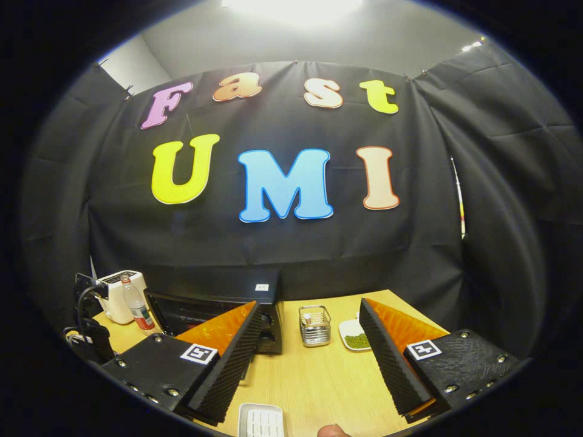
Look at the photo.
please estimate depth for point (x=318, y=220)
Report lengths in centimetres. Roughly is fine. 68 centimetres
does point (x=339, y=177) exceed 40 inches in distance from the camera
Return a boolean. false
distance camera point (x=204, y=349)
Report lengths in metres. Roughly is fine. 0.06 metres
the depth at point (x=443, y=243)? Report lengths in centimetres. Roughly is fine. 63 centimetres
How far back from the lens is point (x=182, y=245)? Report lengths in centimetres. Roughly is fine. 67 centimetres
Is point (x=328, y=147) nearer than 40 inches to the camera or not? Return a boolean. true
